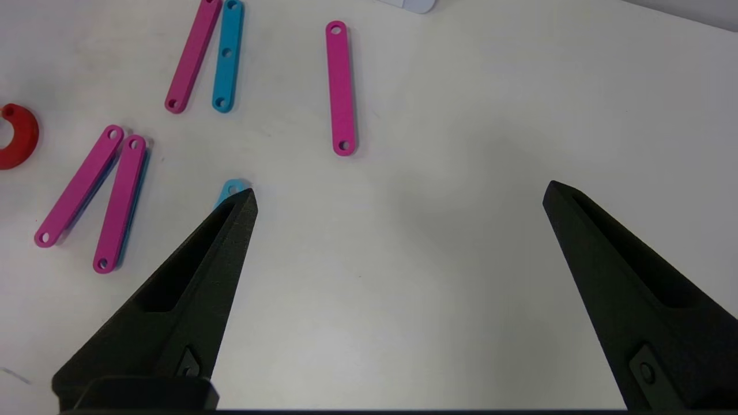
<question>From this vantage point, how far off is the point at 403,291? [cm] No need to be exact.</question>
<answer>roughly 32 cm</answer>
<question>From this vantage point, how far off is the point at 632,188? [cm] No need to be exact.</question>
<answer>roughly 32 cm</answer>
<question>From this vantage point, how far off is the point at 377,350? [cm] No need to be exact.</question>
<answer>roughly 31 cm</answer>
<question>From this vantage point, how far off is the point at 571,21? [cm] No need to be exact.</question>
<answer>roughly 35 cm</answer>
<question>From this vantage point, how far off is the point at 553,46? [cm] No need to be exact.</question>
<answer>roughly 35 cm</answer>
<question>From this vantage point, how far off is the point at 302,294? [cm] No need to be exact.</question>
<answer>roughly 33 cm</answer>
